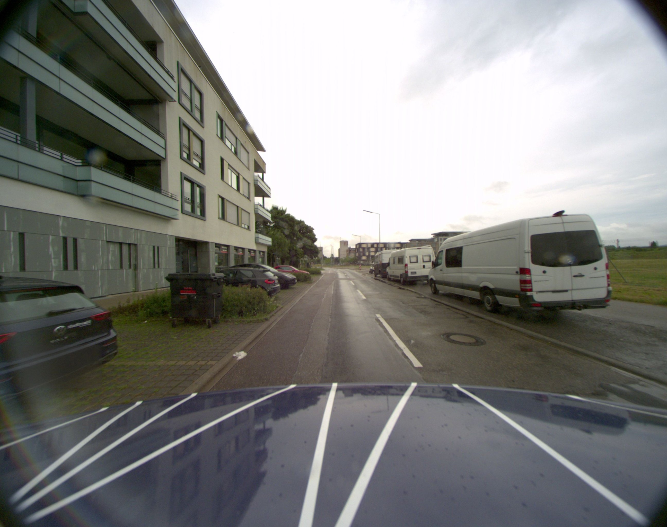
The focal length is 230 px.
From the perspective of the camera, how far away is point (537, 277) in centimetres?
544

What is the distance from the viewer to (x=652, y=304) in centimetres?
716

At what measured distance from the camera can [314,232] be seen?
65.3 m

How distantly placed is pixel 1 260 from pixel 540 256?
14.8m

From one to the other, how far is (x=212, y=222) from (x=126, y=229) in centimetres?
782

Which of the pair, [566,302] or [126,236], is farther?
[126,236]

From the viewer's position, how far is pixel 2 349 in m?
2.17

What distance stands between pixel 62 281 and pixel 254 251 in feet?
66.7

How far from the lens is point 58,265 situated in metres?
8.38

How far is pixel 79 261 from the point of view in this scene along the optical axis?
9.07m

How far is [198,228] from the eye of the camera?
1684 cm

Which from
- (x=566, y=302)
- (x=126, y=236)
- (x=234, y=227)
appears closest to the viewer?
(x=566, y=302)

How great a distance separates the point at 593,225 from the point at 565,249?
880 millimetres

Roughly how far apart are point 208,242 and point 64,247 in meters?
9.81

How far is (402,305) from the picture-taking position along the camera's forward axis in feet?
30.1

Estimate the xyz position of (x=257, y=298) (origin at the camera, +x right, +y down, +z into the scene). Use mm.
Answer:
(-2384, 993, 7191)

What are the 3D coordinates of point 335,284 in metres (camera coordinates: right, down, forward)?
(0.05, 1.36, 17.41)

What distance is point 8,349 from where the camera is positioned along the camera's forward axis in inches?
87.8

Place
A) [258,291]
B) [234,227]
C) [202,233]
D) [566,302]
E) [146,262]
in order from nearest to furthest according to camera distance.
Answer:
[566,302], [258,291], [146,262], [202,233], [234,227]

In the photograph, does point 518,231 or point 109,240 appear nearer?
point 518,231

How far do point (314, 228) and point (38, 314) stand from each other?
6394 centimetres

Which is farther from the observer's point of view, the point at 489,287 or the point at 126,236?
the point at 126,236

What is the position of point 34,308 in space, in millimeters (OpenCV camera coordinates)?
(-3723, 524, 2899)
